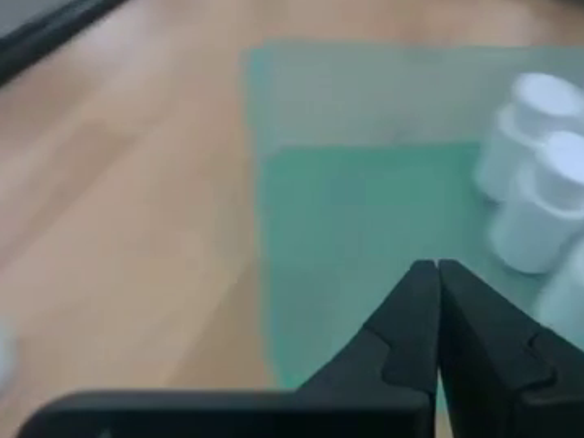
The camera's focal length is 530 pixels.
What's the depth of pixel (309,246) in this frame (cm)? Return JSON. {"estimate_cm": 27.7}
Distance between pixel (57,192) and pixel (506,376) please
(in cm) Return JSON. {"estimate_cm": 27.5}
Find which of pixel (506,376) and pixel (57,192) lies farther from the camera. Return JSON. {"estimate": "pixel (57,192)"}
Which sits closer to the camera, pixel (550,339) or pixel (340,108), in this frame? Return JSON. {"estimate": "pixel (550,339)"}
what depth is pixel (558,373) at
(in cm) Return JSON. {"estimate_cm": 6.1}
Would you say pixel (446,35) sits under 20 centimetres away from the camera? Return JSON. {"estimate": false}
